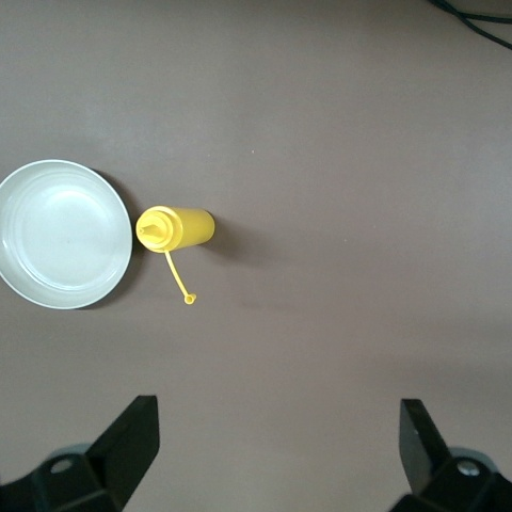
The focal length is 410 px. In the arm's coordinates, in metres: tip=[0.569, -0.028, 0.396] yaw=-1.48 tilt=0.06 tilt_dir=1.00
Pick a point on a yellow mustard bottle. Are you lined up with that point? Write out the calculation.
Yellow mustard bottle: at (176, 229)
Spot straight below the gripper: (311, 277)
Gap right in the image ≈ -0.141 m
Gap up in the image ≈ 0.067 m
Image right, in the arm's axes = (cos(yaw), sin(yaw)) = (cos(-1.48), sin(-1.48)) = (0.091, -0.996)
Image up, in the arm's axes = (-sin(yaw), cos(yaw)) = (0.996, 0.091)
Move = gap right · image right + gap up · image up = -0.141 · (0.091, -0.996) + 0.067 · (0.996, 0.091) = (0.054, 0.147) m
Goal = tip + move = (0.569, -0.028) + (0.054, 0.147) = (0.623, 0.119) m
Distance to move = √(0.054² + 0.147²) = 0.157 m
Lined up (within 0.02 m)? 0.157 ≥ 0.02, so no
